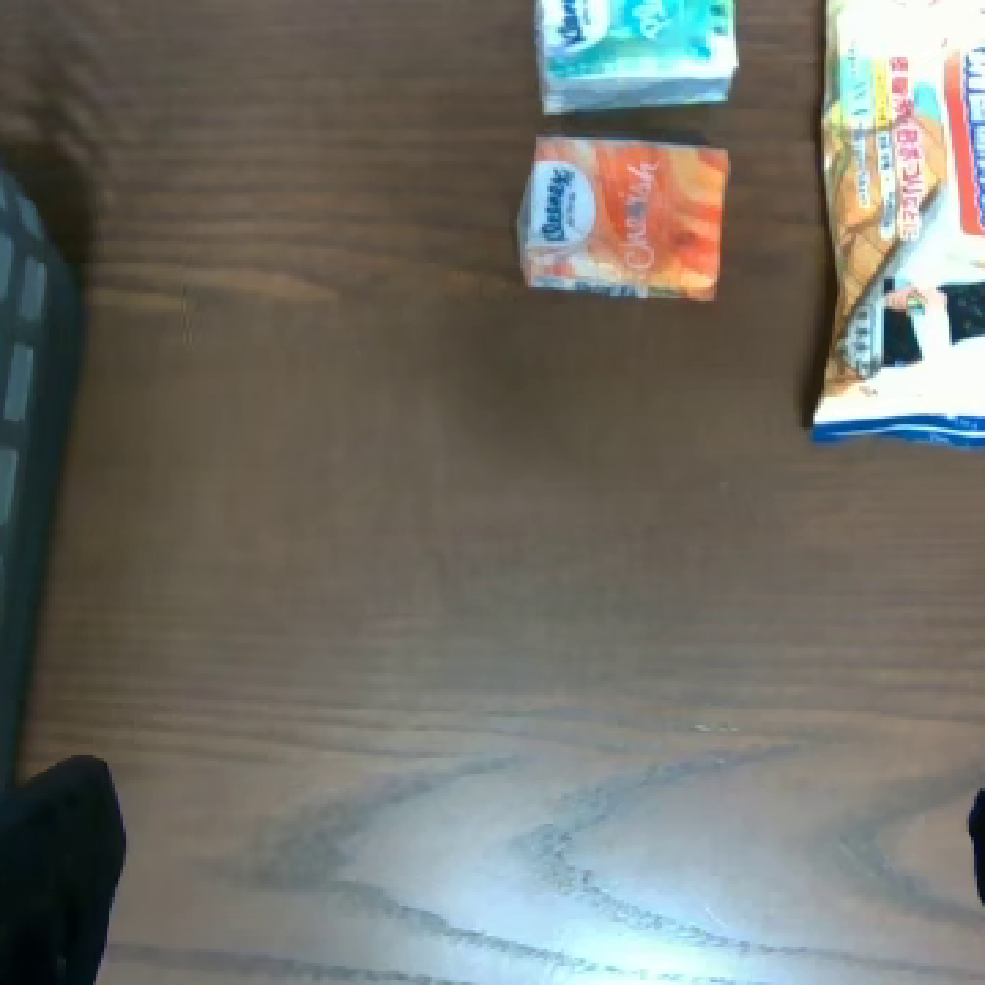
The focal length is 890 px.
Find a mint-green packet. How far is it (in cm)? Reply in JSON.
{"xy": [630, 53], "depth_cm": 32.9}
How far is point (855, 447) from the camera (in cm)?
33.8
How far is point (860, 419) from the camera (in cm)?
31.6
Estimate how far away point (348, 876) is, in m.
0.329
